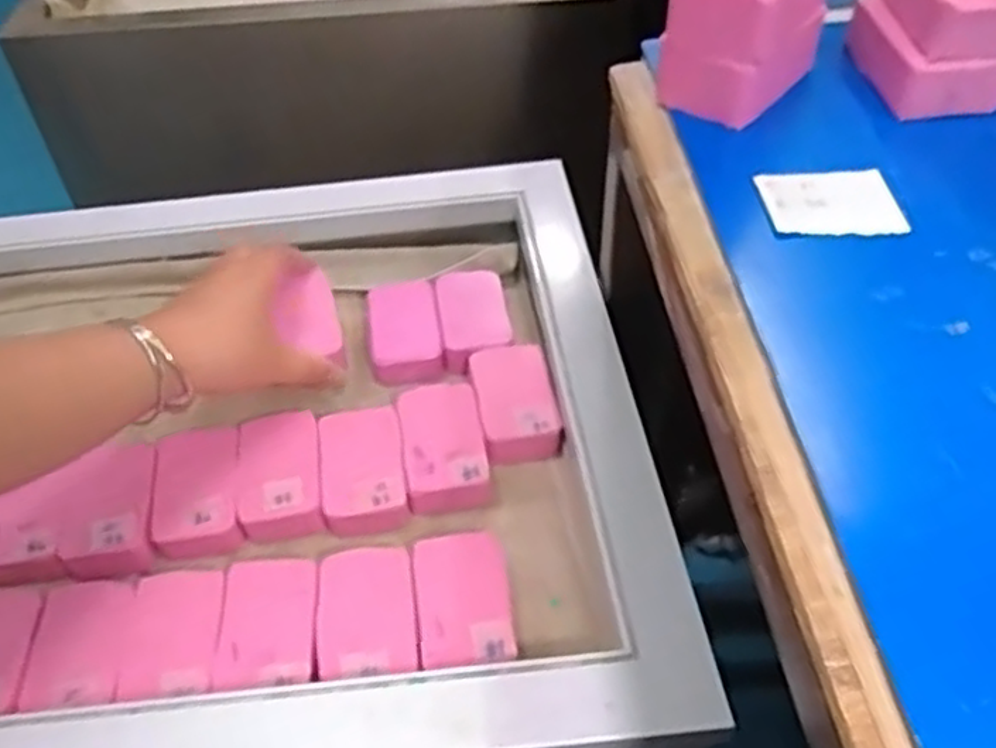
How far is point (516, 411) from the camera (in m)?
0.513
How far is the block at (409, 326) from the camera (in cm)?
57.3
